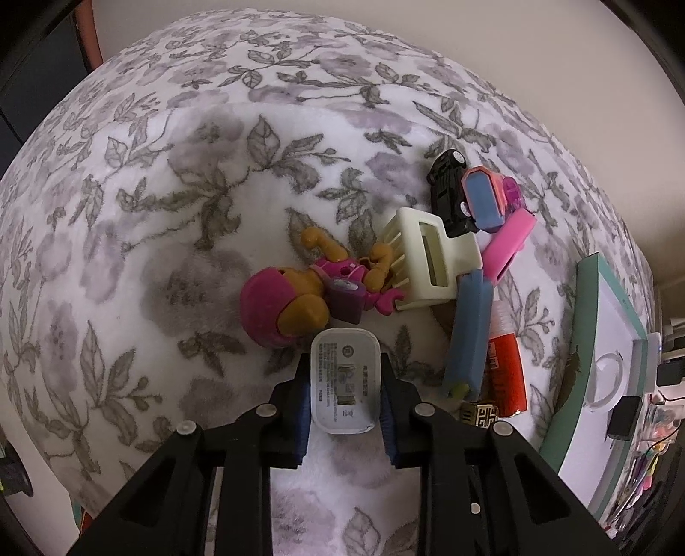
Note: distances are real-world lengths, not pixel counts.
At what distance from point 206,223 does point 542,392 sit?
27.7cm

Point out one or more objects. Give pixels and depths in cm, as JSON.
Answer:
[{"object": "white charger", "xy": [345, 381], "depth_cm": 9.9}]

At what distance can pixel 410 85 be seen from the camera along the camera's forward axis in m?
0.22

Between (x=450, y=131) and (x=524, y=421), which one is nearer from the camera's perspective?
(x=524, y=421)

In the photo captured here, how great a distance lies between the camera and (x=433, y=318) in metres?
0.15

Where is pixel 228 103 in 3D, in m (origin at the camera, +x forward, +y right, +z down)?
(0.160, -0.093, -0.158)

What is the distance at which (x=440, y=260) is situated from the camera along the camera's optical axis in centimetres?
13.9

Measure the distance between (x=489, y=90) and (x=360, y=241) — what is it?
0.36 meters

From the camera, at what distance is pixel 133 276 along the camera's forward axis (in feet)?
0.42

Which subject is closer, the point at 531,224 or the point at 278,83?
the point at 531,224

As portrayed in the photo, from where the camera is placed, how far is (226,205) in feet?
0.49

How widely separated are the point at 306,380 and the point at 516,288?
172 mm

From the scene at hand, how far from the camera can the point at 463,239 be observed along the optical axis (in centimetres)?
14.1

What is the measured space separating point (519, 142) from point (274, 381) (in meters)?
0.35

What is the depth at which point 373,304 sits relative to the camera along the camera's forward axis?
12.5 centimetres

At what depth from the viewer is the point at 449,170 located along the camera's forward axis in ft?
0.52

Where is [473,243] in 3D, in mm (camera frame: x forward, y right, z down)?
(136, 76, -29)

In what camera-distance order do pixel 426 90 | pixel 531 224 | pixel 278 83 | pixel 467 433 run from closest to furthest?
pixel 467 433 → pixel 531 224 → pixel 278 83 → pixel 426 90
